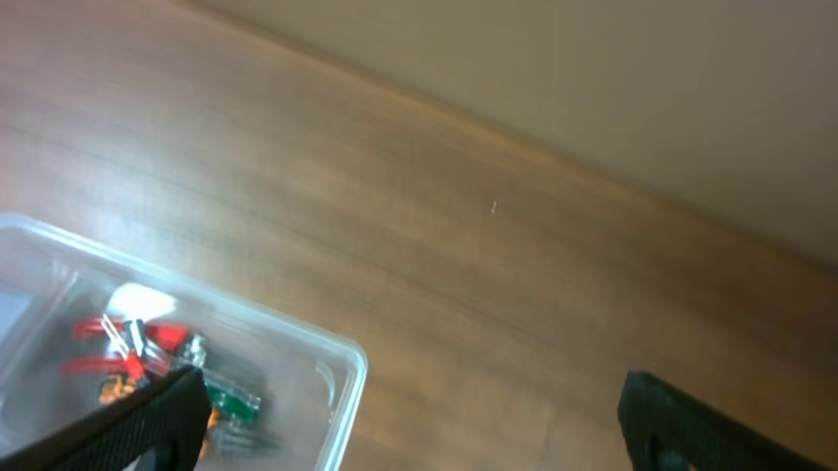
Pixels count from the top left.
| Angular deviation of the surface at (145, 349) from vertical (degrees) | 80 |
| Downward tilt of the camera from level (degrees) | 67 |
